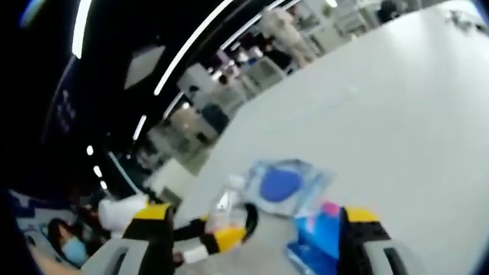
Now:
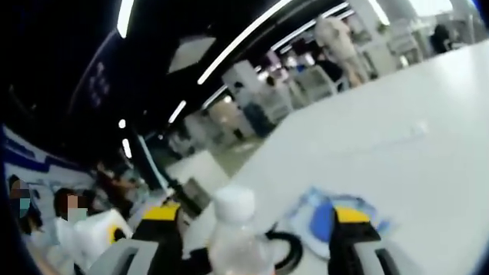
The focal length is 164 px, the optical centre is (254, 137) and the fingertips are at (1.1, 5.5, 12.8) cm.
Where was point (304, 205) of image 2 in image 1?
[255, 177]
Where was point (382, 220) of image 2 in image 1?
[317, 173]
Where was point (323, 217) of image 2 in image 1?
[269, 182]
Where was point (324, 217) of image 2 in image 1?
[270, 181]
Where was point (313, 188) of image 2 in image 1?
[260, 161]
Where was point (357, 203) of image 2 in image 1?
[296, 164]
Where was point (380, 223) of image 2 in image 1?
[316, 177]
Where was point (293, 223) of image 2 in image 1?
[247, 194]
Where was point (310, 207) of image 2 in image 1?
[259, 177]
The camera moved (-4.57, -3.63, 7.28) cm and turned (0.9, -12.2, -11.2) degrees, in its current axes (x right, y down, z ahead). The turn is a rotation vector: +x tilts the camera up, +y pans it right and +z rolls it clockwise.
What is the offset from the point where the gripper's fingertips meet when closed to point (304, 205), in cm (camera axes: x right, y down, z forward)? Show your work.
Same point in image 1: (255, 177)
Lens distortion: too large to triangulate
Depth by eye ≈ 32.1 cm
Right of the camera ≈ 11.0 cm
Down from the camera ≈ 14.9 cm
Offset = (right, down, depth) - fingertips = (11.0, 14.9, 32.1) - (1.1, 5.5, 12.8) = (9.9, 9.4, 19.3) cm
Would the fingertips close on that exact spot? no
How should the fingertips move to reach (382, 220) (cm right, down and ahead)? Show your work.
Same point in image 1: (317, 173)
Lens distortion: too large to triangulate
Depth by eye ≈ 17.3 cm
Right of the camera ≈ 20.4 cm
Down from the camera ≈ 13.3 cm
Offset = (right, down, depth) - fingertips = (20.4, 13.3, 17.3) - (1.1, 5.5, 12.8) = (19.3, 7.8, 4.5) cm
Would the fingertips close on that exact spot? no
